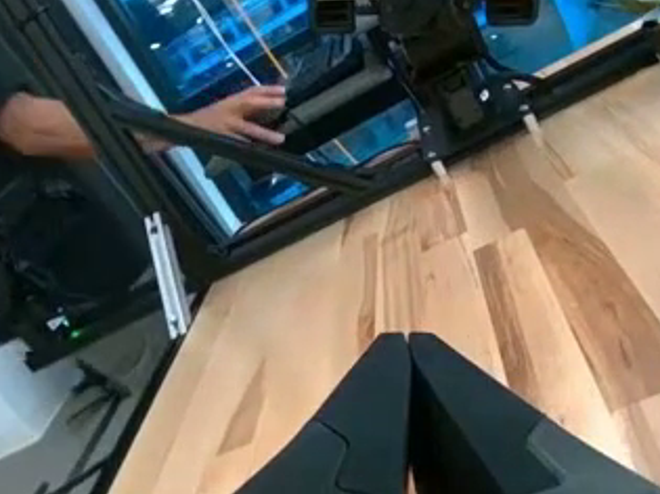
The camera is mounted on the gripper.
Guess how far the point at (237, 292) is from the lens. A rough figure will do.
75 cm from the camera.

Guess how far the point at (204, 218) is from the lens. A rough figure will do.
82 cm from the camera.

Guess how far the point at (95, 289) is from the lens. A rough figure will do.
97 cm from the camera.

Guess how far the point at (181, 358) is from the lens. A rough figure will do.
66 cm from the camera.

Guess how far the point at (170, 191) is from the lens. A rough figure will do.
79 cm from the camera.

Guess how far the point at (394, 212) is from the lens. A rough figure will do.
71 cm from the camera.

